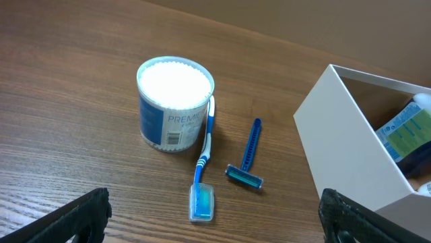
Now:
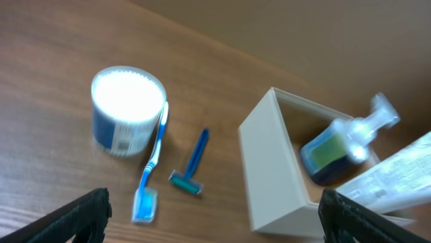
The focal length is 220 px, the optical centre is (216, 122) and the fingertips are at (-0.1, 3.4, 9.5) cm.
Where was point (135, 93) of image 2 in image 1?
[181, 80]
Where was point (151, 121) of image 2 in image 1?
[201, 108]
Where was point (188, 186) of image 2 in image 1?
[247, 181]
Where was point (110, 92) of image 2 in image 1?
[156, 80]
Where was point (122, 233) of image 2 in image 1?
[180, 233]
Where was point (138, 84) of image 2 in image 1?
[183, 71]
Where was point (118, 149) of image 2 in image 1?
[167, 142]
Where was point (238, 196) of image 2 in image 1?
[303, 191]
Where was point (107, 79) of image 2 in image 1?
[152, 70]
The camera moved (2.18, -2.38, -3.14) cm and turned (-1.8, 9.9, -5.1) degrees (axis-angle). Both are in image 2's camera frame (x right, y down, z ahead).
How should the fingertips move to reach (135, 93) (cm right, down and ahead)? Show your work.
Match in image 1: (181, 80)
Lens distortion: small
Corrected for the turn = (181, 80) rotated by (1.8, -9.9, 5.1) degrees = (145, 66)
Shift in y = 66 − 93 = -27 px
Pixels from centre = 66 − 122 = -56 px
Depth = (focal length × move down − pixels from centre × move ahead) / shift = (220 × (-2.38) − (-56) × (-3.14)) / (-27) = (-523.6 − 175.84) / (-27) = -699.44 / (-27) = 25.9 cm
Right of the camera = (x − centre x) × depth / focal length = (135 − 216) × 25.9 / 220 = -9.5 cm
Down from the camera = (y − centre y) × depth / focal length = (93 − 122) × 25.9 / 220 = -3.4 cm
Offset = (right, down, depth) − fingertips = (-9.5, -3.4, 25.9) − (-0.1, 3.4, 9.5) = (-9.4, -6.8, 16.4) cm
Between the fingers? no
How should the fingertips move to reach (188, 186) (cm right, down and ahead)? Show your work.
Match in image 1: (247, 181)
Lens distortion: small
Corrected for the turn = (247, 181) rotated by (1.8, -9.9, 5.1) degrees = (204, 174)
Shift in x = 204 − 188 = 16 px
Pixels from centre = 204 − 216 = -12 px
Depth = (focal length × move right − pixels from centre × move ahead) / shift = (220 × 2.18 − (-12) × (-3.14)) / 16 = (479.6 − 37.68) / 16 = 441.92 / 16 = 27.6 cm
Right of the camera = (x − centre x) × depth / focal length = (188 − 216) × 27.6 / 220 = -3.5 cm
Down from the camera = (y − centre y) × depth / focal length = (186 − 122) × 27.6 / 220 = 8.0 cm
Offset = (right, down, depth) − fingertips = (-3.5, 8.0, 27.6) − (-0.1, 3.4, 9.5) = (-3.4, 4.6, 18.1) cm
Between the fingers? no
